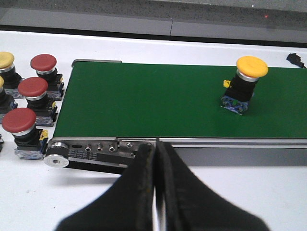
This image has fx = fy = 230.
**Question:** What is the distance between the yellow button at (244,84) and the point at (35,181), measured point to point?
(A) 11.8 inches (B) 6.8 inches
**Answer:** (A) 11.8 inches

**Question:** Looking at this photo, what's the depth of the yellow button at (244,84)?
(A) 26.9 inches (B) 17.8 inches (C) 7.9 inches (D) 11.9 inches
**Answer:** (D) 11.9 inches

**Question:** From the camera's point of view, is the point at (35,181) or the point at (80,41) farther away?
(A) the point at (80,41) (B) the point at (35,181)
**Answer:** (A) the point at (80,41)

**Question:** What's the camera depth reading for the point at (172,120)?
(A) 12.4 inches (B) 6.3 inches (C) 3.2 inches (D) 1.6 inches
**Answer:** (A) 12.4 inches

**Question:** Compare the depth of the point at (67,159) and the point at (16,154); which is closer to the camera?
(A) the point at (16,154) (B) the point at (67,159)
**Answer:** (B) the point at (67,159)

